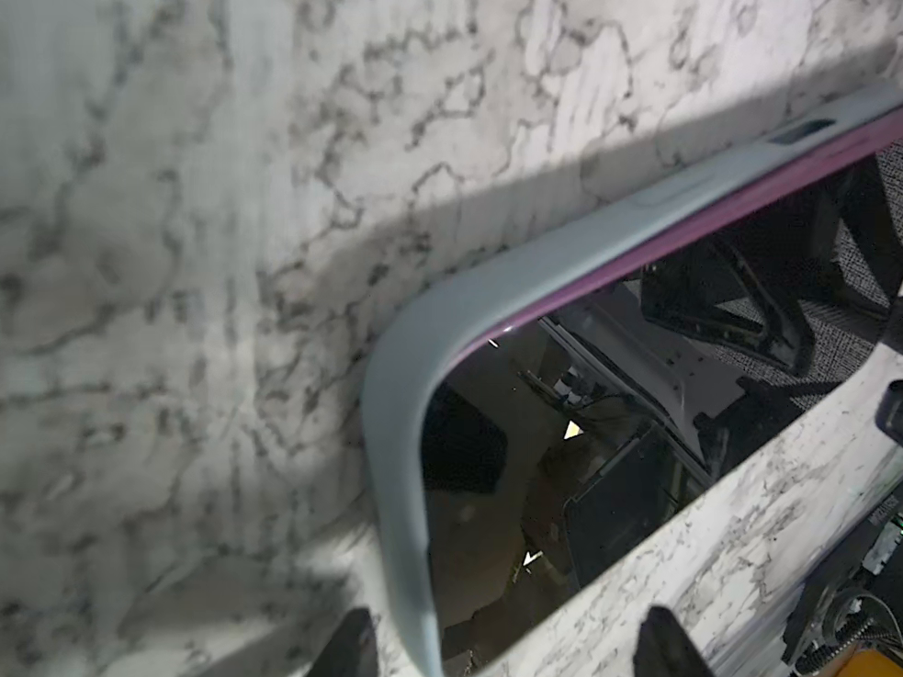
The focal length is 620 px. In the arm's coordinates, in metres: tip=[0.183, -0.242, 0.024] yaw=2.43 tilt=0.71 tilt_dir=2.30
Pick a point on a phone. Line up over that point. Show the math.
Phone: at (585, 377)
Going straight down, the gripper lands at: (479, 628)
Error right in the picture: about 0.021 m
Error up in the picture: about 0.035 m
Picture right, in the arm's axes = (cos(yaw), sin(yaw)) = (cos(2.43), sin(2.43)) = (-0.757, 0.653)
Picture up, in the arm's axes = (-sin(yaw), cos(yaw)) = (-0.653, -0.757)
Move = error right * picture right + error up * picture up = 0.021 * (-0.757, 0.653) + 0.035 * (-0.653, -0.757) = (-0.039, -0.013) m
Goal = tip + move = (0.183, -0.242) + (-0.039, -0.013) = (0.144, -0.255) m
Length of the move = sqrt((-0.039)^2 + (-0.013)^2) = 0.041 m
Lined up before the move (within 0.02 m)? 0.041 >= 0.02, so no
